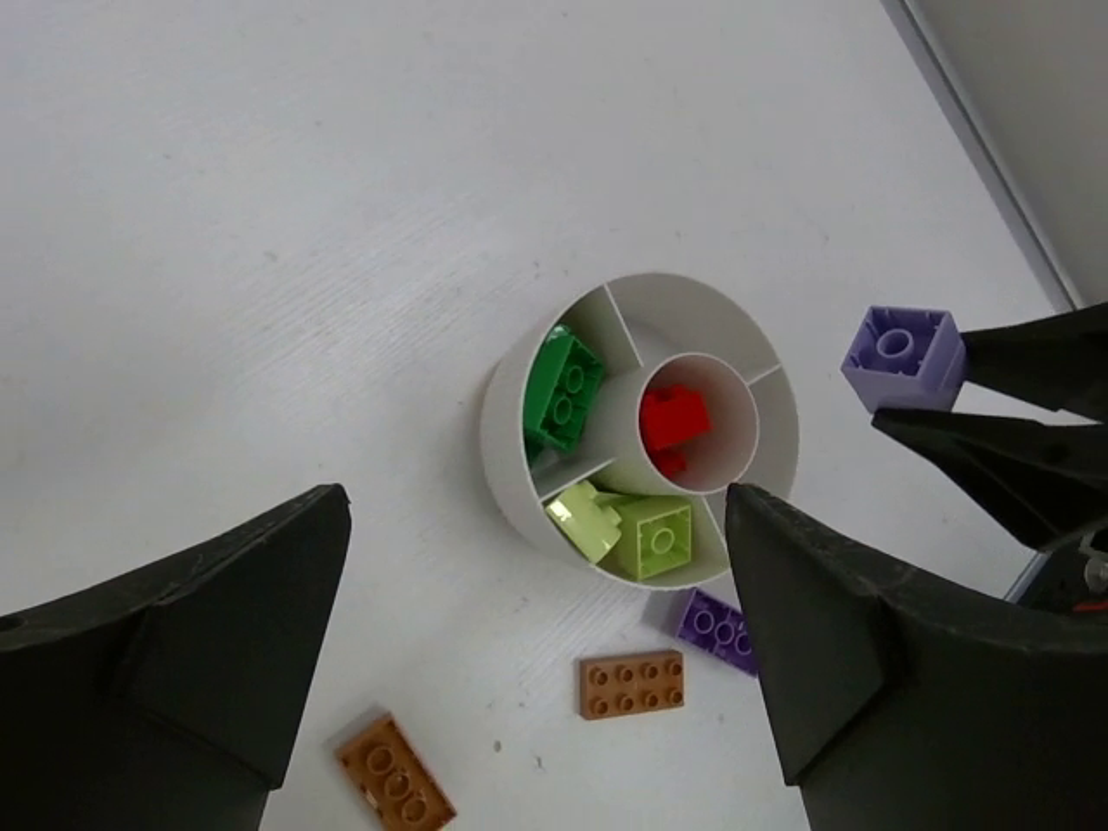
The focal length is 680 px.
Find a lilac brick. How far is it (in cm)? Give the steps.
Position in the image: (906, 359)
Endpoints: (843, 360), (965, 360)
Span in pixels = 965 - 843 = 122 px
Real span ≈ 4.6 cm
Depth = focal length · real span / span in pixels = 680 · 4.6 / 122 = 25.6 cm
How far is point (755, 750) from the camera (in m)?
0.43
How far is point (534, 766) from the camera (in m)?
0.37
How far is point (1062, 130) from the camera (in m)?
0.56
